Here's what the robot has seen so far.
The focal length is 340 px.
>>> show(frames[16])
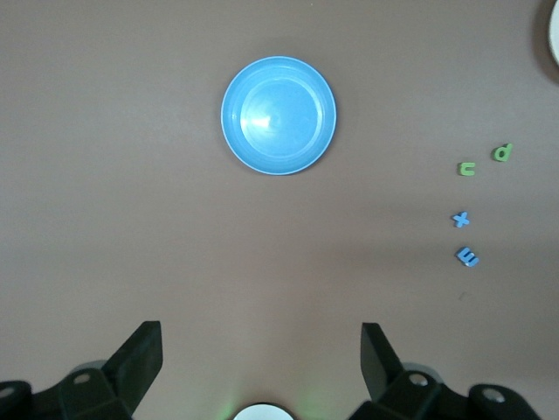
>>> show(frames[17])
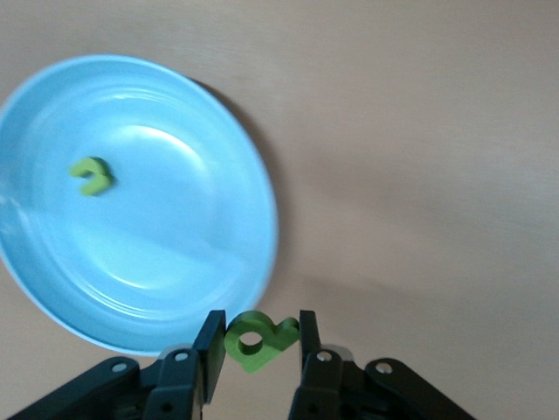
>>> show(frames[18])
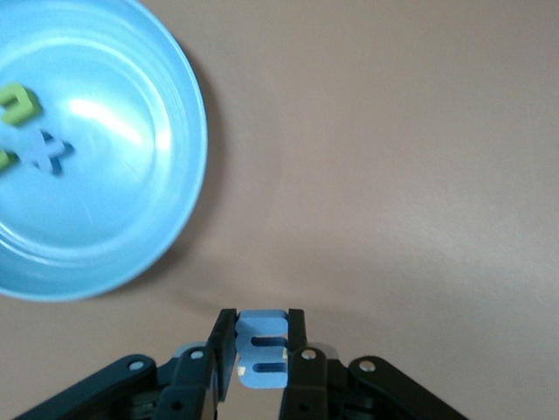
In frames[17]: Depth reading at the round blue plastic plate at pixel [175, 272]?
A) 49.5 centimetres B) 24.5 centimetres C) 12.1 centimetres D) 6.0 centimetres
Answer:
B) 24.5 centimetres
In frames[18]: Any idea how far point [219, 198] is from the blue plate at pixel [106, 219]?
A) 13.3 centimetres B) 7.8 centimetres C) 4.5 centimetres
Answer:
B) 7.8 centimetres
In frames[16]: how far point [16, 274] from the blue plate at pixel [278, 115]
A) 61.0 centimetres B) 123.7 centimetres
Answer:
A) 61.0 centimetres
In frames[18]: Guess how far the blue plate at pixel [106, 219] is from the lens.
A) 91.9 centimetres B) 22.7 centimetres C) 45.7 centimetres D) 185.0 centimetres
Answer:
B) 22.7 centimetres
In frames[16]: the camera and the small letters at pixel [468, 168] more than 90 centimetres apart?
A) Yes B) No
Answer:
B) No
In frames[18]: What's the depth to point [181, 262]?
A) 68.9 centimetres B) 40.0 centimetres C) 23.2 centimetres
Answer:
C) 23.2 centimetres
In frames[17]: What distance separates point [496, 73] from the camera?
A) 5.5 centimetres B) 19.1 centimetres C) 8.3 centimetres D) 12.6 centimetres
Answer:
B) 19.1 centimetres
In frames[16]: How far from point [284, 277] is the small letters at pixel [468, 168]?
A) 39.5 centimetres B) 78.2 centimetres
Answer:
A) 39.5 centimetres
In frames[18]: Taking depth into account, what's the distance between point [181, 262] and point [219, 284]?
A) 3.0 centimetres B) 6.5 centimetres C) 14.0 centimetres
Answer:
A) 3.0 centimetres
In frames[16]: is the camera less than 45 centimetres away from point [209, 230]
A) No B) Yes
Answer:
A) No
